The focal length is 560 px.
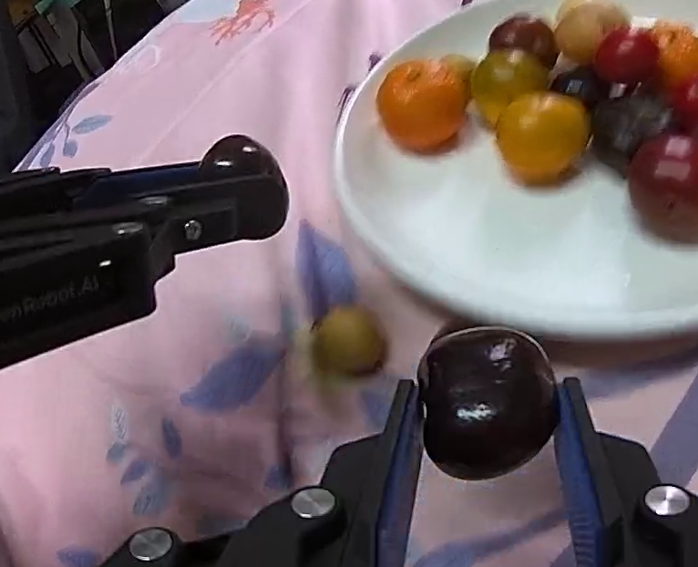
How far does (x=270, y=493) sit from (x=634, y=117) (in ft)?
0.727

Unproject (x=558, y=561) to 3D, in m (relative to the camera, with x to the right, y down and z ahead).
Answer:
(0.062, 0.091, 0.156)

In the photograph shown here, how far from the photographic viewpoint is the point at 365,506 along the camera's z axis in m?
0.081

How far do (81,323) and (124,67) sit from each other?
52.7 cm

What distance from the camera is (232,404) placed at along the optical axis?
241 millimetres

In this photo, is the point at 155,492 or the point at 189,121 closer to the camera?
the point at 155,492

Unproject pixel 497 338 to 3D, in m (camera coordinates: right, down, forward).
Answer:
(0.032, 0.012, 0.119)

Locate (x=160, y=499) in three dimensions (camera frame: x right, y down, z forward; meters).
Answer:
(-0.087, 0.093, 0.225)

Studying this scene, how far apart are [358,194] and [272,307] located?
0.067 metres

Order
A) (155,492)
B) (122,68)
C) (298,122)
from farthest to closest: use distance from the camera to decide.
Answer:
1. (122,68)
2. (298,122)
3. (155,492)

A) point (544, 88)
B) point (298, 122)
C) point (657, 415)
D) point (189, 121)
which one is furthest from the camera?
point (189, 121)

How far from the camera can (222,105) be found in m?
0.409

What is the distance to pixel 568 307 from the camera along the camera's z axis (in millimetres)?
201

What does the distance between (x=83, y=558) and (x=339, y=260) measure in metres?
0.191

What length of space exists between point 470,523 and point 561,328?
7.4cm

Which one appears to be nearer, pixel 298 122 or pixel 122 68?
pixel 298 122

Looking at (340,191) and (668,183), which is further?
(340,191)

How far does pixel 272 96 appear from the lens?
387 millimetres

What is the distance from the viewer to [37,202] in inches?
6.44

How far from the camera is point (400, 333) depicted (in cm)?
23.0

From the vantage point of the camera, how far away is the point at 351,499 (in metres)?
0.084

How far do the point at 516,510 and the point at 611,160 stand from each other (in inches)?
6.08

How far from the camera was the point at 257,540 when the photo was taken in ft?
0.237
